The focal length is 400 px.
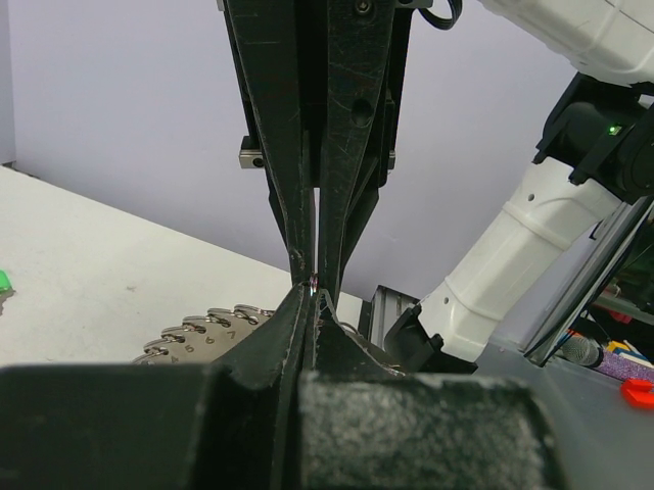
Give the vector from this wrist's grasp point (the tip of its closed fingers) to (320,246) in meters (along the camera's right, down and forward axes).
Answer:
(0.003, -0.018, 0.004)

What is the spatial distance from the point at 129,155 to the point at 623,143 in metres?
0.725

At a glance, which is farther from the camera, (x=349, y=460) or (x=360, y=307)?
(x=360, y=307)

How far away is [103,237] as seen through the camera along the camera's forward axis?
62.4 cm

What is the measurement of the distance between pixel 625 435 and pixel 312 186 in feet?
2.307

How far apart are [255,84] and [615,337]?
1.359 m

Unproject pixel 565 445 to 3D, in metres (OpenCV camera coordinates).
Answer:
(0.327, 0.266, 0.539)

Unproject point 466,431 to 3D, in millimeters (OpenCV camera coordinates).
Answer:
(11, 14, 31)

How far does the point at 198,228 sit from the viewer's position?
0.761 meters

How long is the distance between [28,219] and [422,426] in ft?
2.417

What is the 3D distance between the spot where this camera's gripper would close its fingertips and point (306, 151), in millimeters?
55

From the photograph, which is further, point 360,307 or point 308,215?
point 360,307

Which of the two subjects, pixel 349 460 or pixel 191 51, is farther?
pixel 191 51

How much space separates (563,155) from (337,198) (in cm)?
28.6

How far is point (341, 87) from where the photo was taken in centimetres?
14.3

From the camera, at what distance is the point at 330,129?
0.485 feet

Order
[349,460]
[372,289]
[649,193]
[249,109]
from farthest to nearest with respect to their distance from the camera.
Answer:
1. [372,289]
2. [649,193]
3. [249,109]
4. [349,460]

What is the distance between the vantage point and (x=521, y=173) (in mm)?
620

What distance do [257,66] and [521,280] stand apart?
12.25 inches

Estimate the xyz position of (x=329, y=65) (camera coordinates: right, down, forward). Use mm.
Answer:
(2, -65, 141)

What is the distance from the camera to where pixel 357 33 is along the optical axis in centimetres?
13.6

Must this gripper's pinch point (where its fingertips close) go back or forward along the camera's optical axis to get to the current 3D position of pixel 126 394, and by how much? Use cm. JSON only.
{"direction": "back", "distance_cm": 11.7}

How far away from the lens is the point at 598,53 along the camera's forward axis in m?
0.272

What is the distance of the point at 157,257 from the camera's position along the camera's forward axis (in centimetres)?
62.2

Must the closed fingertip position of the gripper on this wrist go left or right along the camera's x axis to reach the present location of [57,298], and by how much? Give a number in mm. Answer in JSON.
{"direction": "left", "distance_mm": 322}

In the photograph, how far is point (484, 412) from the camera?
3.1 centimetres

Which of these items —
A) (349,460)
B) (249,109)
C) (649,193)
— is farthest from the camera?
(649,193)
